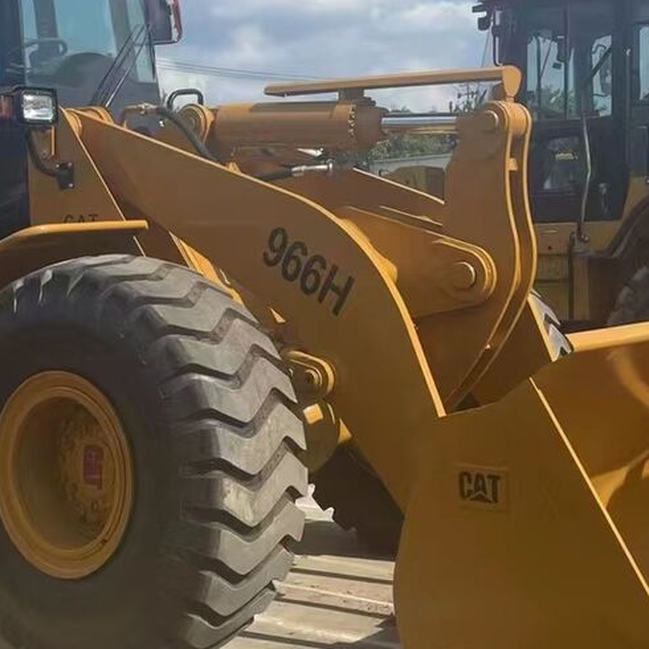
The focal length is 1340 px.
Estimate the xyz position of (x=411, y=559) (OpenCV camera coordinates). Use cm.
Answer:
(23, 62, 365)

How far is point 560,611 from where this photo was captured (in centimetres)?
343

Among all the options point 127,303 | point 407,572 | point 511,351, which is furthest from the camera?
point 511,351

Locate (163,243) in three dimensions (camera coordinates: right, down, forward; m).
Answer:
(-0.64, -0.32, 5.29)

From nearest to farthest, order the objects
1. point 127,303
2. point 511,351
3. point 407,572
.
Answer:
1. point 407,572
2. point 127,303
3. point 511,351

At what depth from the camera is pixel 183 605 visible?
14.0 ft

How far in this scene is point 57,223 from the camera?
546 cm

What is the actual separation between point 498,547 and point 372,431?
1033mm

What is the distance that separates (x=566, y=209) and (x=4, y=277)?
16.6 feet

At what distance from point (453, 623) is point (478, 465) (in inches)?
16.6

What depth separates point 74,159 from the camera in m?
5.42

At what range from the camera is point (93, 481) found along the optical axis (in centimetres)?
474

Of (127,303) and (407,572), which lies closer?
(407,572)

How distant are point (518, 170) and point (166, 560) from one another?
5.97ft

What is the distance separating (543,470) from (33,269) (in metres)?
2.69

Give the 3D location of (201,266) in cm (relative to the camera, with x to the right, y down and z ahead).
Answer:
(-49, -23, 536)

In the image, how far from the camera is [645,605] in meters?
3.29

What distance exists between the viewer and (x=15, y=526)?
15.7 feet

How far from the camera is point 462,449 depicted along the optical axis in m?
3.53

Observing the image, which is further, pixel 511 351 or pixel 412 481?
pixel 511 351

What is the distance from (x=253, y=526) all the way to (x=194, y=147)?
1.77 m

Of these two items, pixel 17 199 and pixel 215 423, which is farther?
pixel 17 199

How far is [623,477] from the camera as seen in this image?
455 centimetres
